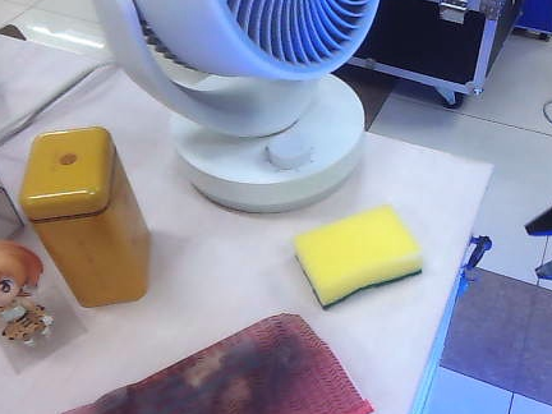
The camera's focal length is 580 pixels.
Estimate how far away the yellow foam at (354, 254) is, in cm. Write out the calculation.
True size ≈ 10.3 cm
Edge pixels: (306, 272), (410, 234)
Size in the image = √((410 - 306)² + (272 - 234)²) = 111 px
Depth = focal length × true size / size in the image = 580 × 10.3 / 111 = 53.8 cm
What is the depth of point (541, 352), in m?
1.338
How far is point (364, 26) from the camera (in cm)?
52.2
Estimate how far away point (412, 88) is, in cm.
205.2
